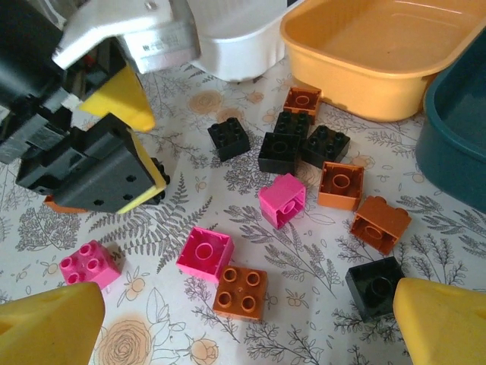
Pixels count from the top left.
From the wrist cam's point of view, where is the teal tray at pixel 451,144 relative to the gripper's aim, horizontally and vertically? A rough figure will do.
Answer: Right: 5in / up: 1in
How far laterally do the gripper fingers have to travel to be aligned with the pink lego at pixel 206,252? A rough figure will do.
Answer: Left: 1in
Would the tool's pointing direction hit within 2in of the orange-brown brick at pixel 241,288? Reply YES or NO.
Answer: NO
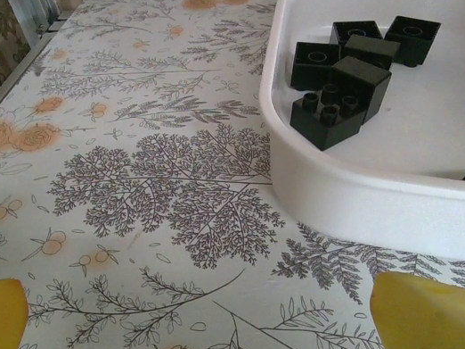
From the wrist cam's point of view, where is the white tray at pixel 387,187 relative to the gripper's aim, horizontally and vertically? A rough figure will do.
Answer: Right: 3in / up: 0in
